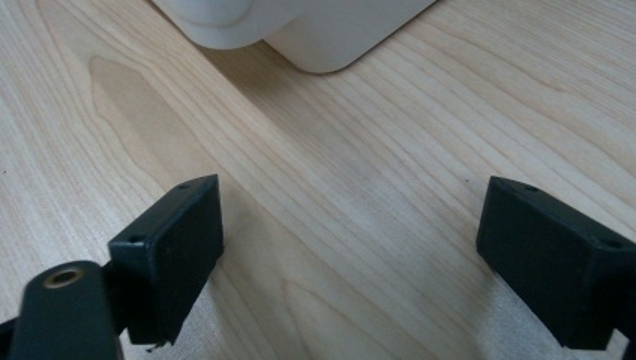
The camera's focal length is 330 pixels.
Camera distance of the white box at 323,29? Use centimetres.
approximately 10.5 centimeters
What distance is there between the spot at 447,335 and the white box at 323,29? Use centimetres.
approximately 9.9 centimeters
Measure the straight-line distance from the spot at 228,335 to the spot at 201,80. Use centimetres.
approximately 9.7 centimeters
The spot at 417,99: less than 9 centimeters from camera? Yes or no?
no
